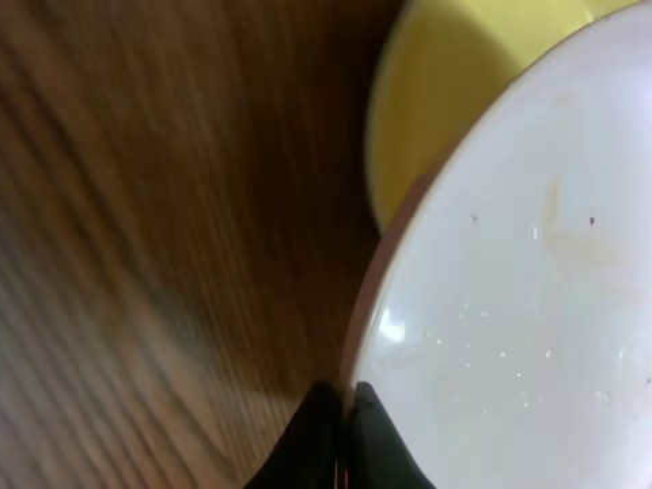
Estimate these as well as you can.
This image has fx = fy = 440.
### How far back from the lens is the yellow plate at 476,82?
20.5cm

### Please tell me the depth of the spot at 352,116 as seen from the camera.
19.0cm

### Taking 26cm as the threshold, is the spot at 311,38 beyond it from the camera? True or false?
False

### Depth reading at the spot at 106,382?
16.7cm

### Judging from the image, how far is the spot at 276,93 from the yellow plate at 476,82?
9.6cm

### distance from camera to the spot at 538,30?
21.1cm

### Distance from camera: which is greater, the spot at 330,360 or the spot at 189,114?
The spot at 330,360

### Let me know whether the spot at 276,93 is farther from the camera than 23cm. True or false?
False

